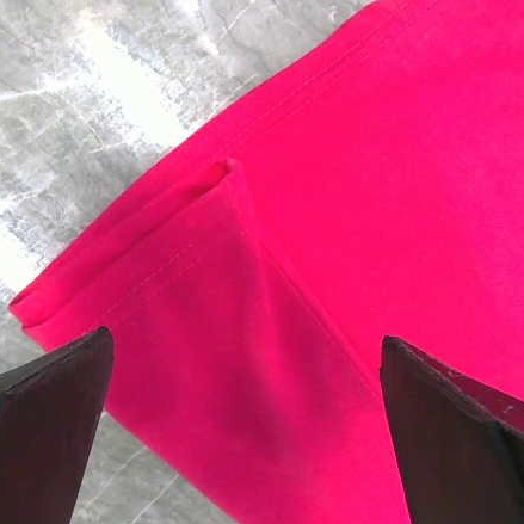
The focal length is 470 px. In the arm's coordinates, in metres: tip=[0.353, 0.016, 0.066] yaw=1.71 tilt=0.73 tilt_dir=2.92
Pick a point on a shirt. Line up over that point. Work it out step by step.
Shirt: pixel (277, 299)
Where the gripper would land: (213, 306)
Offset right in the image ≈ 0.029 m
Offset up in the image ≈ 0.002 m
Image right, in the arm's axes = (cos(yaw), sin(yaw)) = (cos(1.71), sin(1.71)) = (-0.139, 0.990)
Image up, in the arm's axes = (-sin(yaw), cos(yaw)) = (-0.990, -0.139)
Move = offset right × image right + offset up × image up = 0.029 × (-0.139, 0.990) + 0.002 × (-0.990, -0.139) = (-0.006, 0.028) m
Target = tip + move = (0.353, 0.016) + (-0.006, 0.028) = (0.347, 0.044) m
Distance to move = √((-0.006)² + 0.028²) = 0.029 m
Already lined up (within 0.02 m)? 0.029 ≥ 0.02, so no
